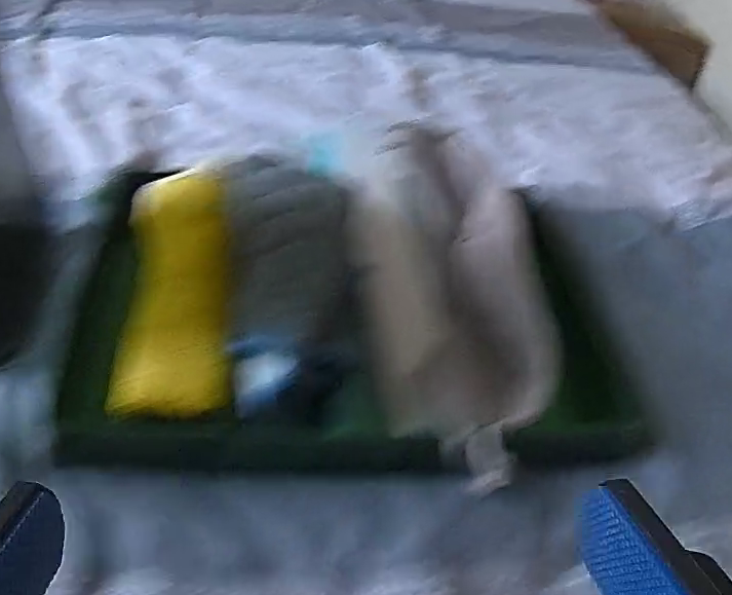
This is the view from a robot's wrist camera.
Checking: how far is the surface at x=411, y=405 from the green tray at pixel x=342, y=449?
Around 4.7 cm, point to point.
What depth does the camera see the surface at x=79, y=370 at?
About 32.2 cm from the camera.
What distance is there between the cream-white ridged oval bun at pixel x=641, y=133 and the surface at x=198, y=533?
I can't tell, because I don't see any cream-white ridged oval bun.
Report the depth value at the yellow roll at pixel x=172, y=295.
That's 33.8 cm.
